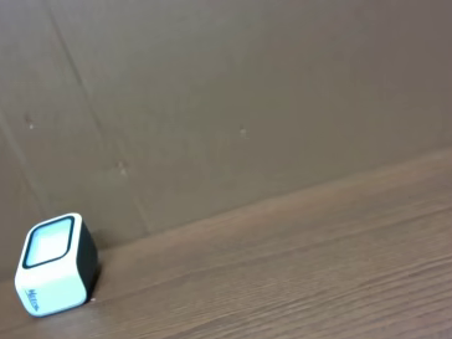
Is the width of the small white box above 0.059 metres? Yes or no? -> yes
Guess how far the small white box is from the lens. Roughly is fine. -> ~0.52 metres
